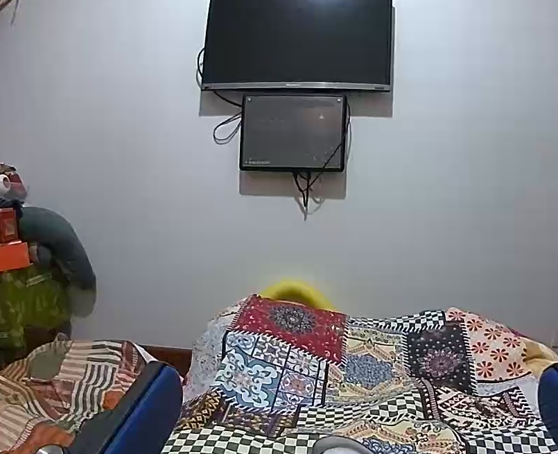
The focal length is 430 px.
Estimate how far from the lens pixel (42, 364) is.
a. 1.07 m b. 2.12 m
a.

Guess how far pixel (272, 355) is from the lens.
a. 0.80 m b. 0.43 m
a.

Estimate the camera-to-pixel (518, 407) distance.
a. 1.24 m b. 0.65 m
b.

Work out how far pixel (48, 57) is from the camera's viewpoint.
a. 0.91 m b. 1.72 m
b.

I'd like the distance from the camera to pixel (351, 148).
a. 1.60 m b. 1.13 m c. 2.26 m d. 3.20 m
a.

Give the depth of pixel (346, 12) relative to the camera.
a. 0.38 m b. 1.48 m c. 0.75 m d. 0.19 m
b.

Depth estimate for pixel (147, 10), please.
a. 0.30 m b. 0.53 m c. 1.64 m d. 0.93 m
c.

